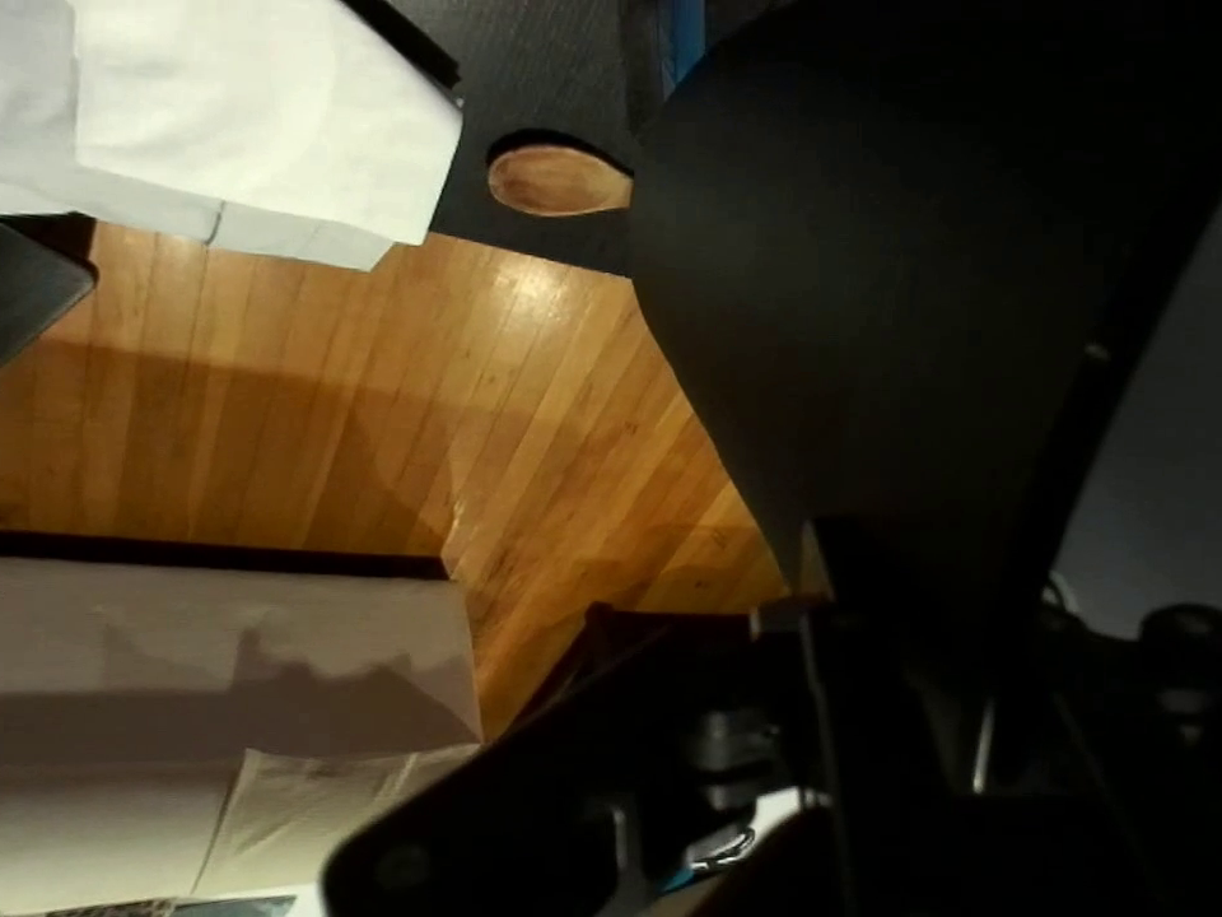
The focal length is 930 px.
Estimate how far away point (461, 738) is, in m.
1.648
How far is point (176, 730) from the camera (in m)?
1.419
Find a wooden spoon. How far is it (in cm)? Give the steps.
Pixel: (555, 181)
Opposite edges: (560, 145), (560, 215)
Span in pixels = 215 - 145 = 70 px
Actual span ~ 4.2 cm
Depth = focal length * actual span / span in pixels = 930 * 4.2 / 70 = 55.8 cm
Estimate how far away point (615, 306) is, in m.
1.593
